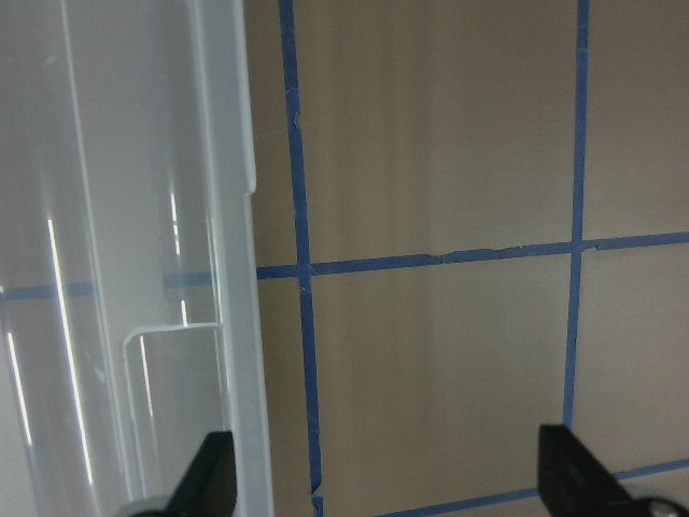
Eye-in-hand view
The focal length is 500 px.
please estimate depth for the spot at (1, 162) 342 mm from the camera.
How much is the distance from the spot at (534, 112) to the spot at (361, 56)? 149 mm or so.
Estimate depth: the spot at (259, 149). 373 mm or so.
